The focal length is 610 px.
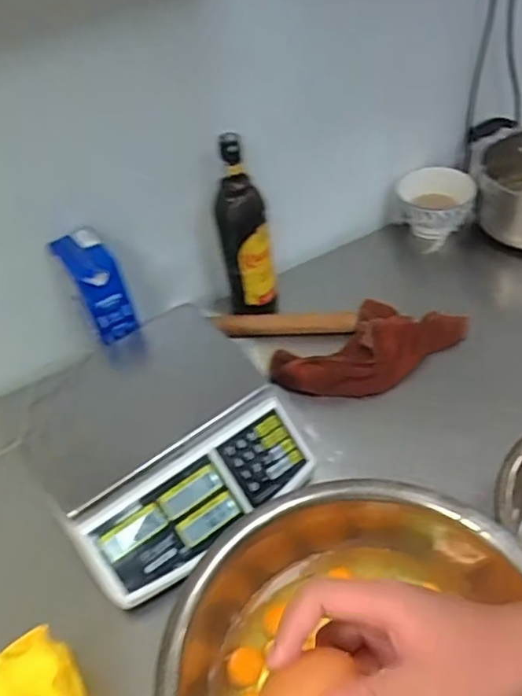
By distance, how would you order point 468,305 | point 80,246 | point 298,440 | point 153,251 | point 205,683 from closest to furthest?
1. point 205,683
2. point 298,440
3. point 80,246
4. point 153,251
5. point 468,305

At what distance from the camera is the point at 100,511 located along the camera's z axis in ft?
2.127

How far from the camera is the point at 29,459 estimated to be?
2.327 ft

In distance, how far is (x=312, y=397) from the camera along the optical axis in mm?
862

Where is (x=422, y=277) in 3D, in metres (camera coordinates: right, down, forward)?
(0.300, -0.129, 1.132)

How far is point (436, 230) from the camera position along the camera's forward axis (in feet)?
3.636

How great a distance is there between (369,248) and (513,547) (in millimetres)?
696

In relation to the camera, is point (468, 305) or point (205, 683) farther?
point (468, 305)

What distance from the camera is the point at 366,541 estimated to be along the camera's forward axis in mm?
642

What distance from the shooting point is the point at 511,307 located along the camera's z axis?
43.22 inches

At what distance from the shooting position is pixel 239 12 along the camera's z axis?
114.7 cm

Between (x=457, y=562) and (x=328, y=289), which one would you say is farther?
(x=328, y=289)

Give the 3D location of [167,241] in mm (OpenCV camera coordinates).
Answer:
(-149, -168, 994)

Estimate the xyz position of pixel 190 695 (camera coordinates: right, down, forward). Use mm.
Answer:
(-68, 334, 561)

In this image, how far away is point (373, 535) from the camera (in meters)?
0.644

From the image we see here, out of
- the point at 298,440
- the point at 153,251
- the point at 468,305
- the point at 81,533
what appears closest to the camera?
the point at 81,533

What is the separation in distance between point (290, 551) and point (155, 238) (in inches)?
21.72

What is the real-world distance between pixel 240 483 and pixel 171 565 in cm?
11.9

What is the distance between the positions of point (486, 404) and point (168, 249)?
547 mm

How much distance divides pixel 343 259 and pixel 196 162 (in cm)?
38.6

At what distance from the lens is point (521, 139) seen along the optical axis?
1.165m

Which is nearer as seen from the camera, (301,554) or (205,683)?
(205,683)

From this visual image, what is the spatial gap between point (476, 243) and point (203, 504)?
700mm
